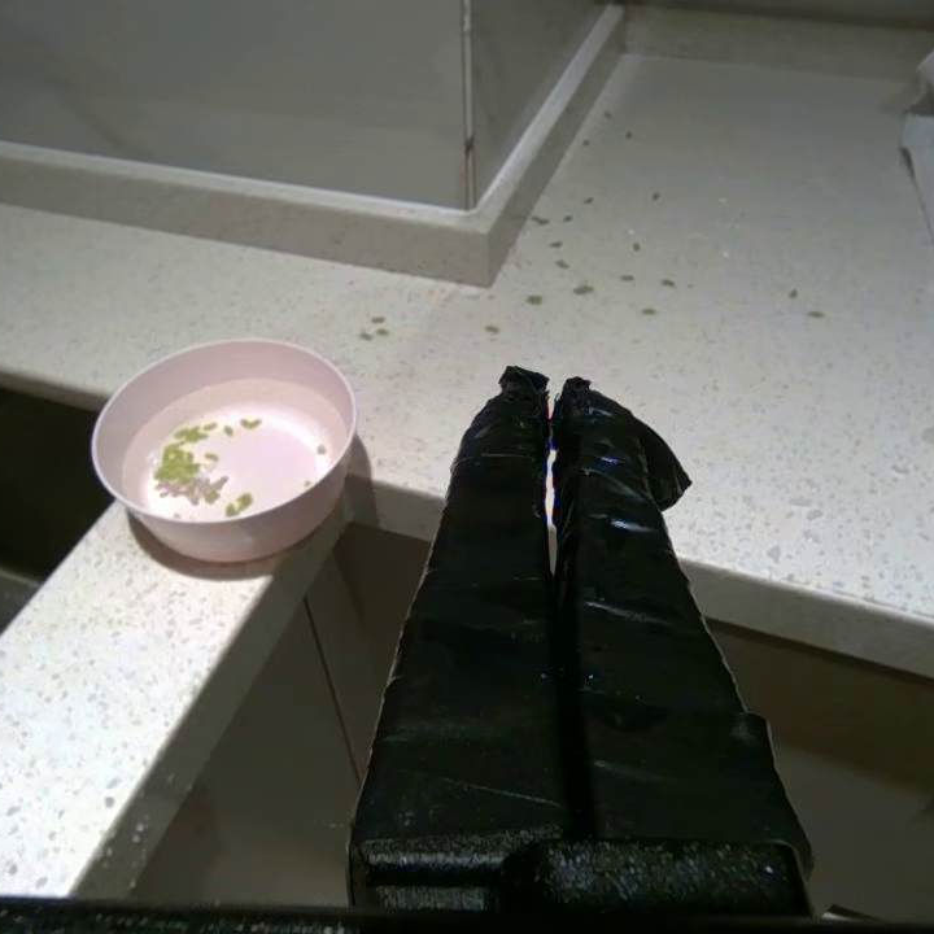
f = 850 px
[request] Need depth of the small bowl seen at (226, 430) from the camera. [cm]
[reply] 43.5 centimeters
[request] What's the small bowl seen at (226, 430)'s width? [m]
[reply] 0.117 meters
